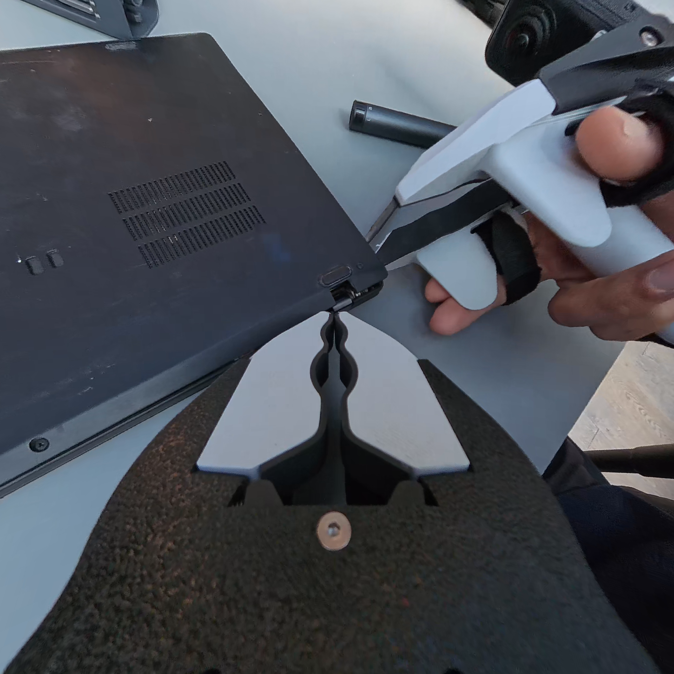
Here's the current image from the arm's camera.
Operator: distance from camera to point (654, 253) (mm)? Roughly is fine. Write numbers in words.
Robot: one hundred twenty-two millimetres
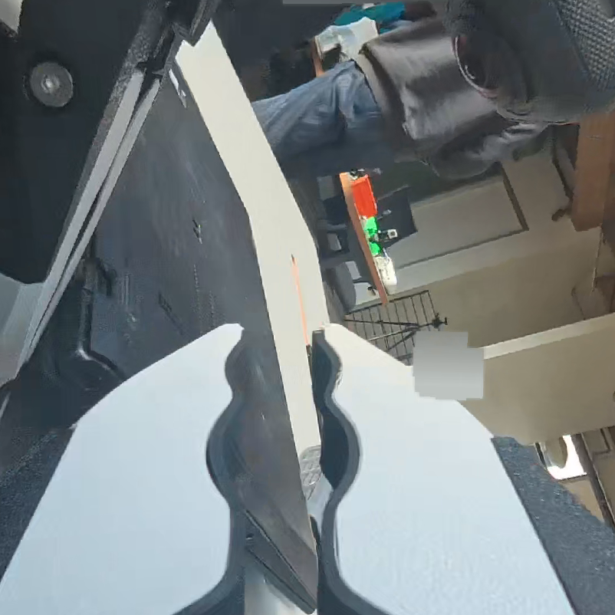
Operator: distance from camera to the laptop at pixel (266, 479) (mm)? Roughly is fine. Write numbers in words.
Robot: two hundred ninety-four millimetres
